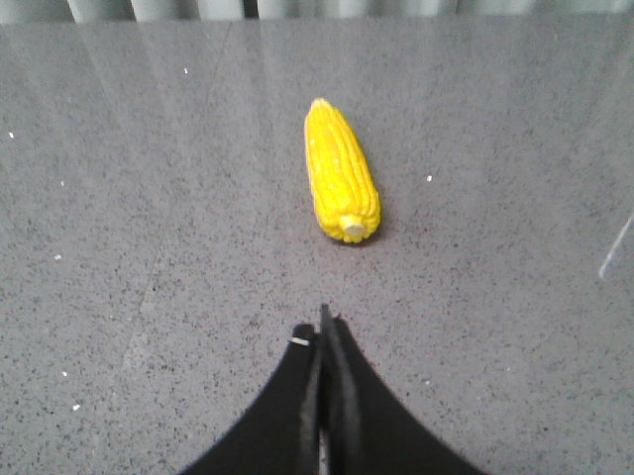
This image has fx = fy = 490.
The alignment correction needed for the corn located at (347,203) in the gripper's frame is 0.8 inches right and 1.5 inches down.
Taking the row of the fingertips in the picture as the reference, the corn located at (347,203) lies above it.
